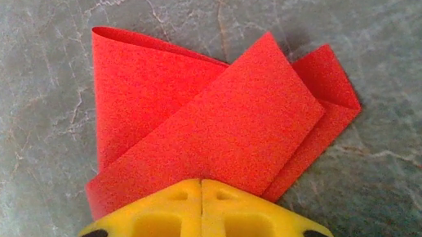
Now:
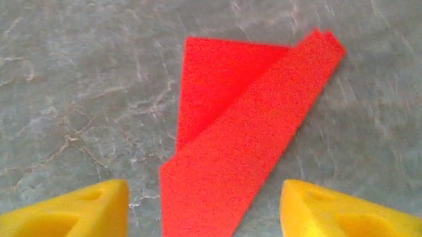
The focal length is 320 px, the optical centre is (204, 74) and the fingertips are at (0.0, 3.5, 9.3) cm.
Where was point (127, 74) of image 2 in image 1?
[42, 79]
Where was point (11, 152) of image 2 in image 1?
out of view
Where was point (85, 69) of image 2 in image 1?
[11, 72]
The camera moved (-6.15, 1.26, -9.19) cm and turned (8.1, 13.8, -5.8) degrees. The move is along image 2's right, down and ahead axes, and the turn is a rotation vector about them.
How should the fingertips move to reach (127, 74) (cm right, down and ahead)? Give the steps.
In image 1: (42, 79)
Lens distortion: small
Without the rotation = (42, 79) rotated by (-8.1, -13.8, 5.8) degrees = (-75, 106)
Shift in x = -75 - 127 = -202 px
Pixels from centre = -75 - 204 = -279 px
Depth = (focal length * move right - pixels from centre * move ahead) / shift = (320 * (-6.15) - (-279) * (-9.19)) / (-202) = (-1968 - 2564.01) / (-202) = -4532.01 / (-202) = 22.4 cm
Right of the camera = (x - centre x) * depth / focal length = (127 - 204) * 22.4 / 320 = -5.4 cm
Down from the camera = (y - centre y) * depth / focal length = (74 - 74) * 22.4 / 320 = 0.0 cm
Offset = (right, down, depth) - fingertips = (-5.4, 0.0, 22.4) - (0.0, 3.5, 9.3) = (-5.4, -3.5, 13.1) cm
Between the fingers? no
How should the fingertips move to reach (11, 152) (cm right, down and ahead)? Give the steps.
In image 1: out of view, so can't triangulate
Depth by eye ≈ 28.4 cm
Right of the camera ≈ -17.4 cm
Down from the camera ≈ 6.9 cm
Offset = (right, down, depth) - fingertips = (-17.4, 6.9, 28.4) - (0.0, 3.5, 9.3) = (-17.4, 3.4, 19.1) cm
Between the fingers? no
